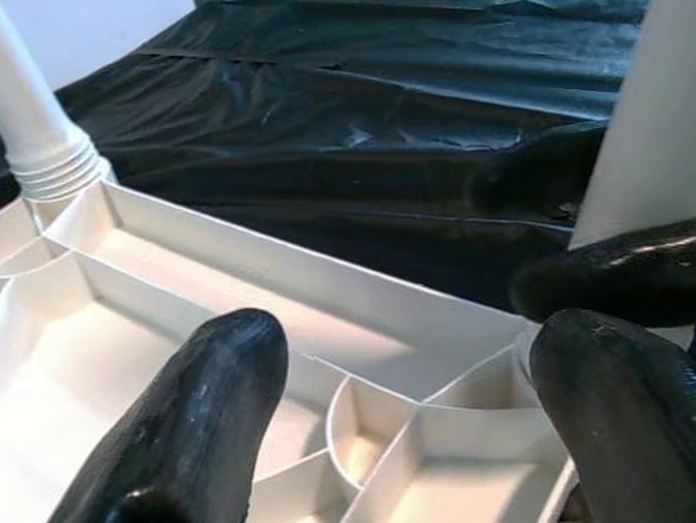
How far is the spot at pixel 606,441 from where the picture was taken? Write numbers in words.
Seventy-six millimetres.

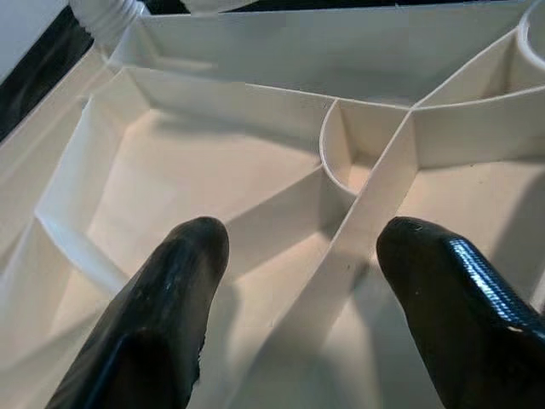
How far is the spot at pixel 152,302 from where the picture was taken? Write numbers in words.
Sixty millimetres.

